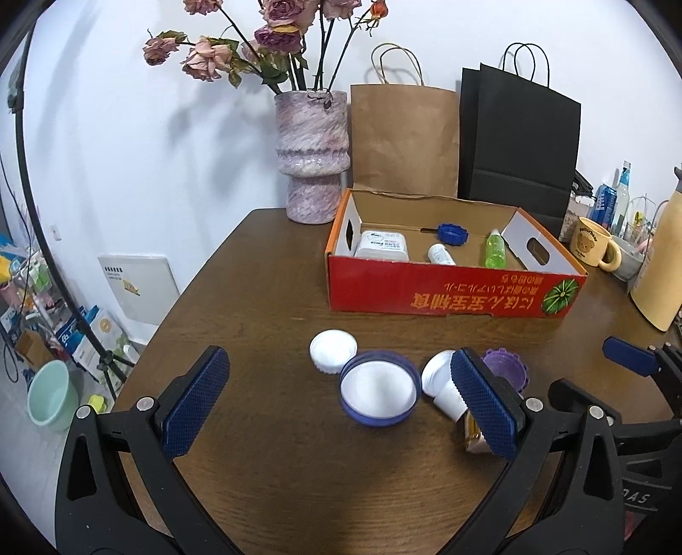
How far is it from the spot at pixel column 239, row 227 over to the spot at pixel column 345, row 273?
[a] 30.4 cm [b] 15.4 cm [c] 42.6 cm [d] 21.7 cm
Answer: a
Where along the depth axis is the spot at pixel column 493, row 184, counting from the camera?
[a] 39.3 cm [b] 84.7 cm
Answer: a
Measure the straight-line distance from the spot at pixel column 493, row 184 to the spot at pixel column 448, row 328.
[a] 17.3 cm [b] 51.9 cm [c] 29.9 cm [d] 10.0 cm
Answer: c
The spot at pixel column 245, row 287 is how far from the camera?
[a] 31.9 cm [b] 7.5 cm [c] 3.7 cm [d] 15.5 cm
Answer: a
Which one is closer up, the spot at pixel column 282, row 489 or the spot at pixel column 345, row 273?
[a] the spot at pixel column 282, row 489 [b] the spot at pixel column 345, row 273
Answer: a
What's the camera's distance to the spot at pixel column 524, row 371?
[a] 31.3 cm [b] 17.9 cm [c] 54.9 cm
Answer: b
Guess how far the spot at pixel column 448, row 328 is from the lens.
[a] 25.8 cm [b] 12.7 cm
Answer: a
